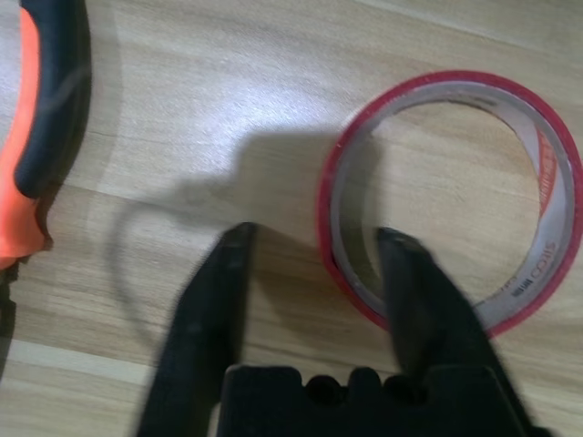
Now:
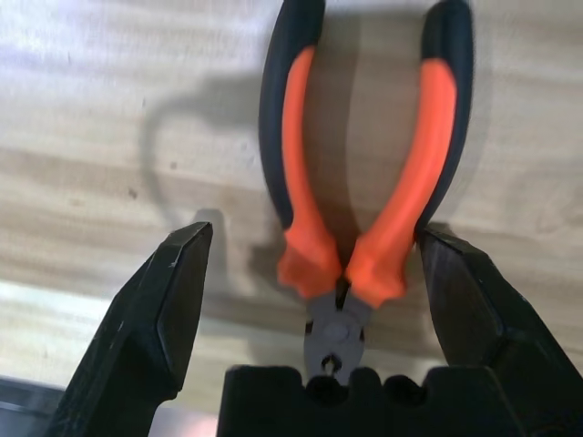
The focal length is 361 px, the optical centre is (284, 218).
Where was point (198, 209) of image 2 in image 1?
out of view
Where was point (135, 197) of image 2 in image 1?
out of view
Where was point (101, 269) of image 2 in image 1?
out of view
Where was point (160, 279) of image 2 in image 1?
on the gripper
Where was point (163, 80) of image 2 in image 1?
out of view
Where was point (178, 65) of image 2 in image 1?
out of view
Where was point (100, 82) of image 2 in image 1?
out of view
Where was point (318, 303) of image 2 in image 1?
out of view
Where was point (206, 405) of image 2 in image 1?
out of view
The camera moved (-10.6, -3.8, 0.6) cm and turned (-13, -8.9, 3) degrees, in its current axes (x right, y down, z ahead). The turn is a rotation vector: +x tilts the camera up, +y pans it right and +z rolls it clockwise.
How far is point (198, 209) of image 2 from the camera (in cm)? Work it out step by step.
Same point in image 1: out of view, so can't triangulate
Depth ≈ 12.8 cm
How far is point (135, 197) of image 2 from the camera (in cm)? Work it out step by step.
Same point in image 1: out of view, so can't triangulate
Depth ≈ 12.9 cm
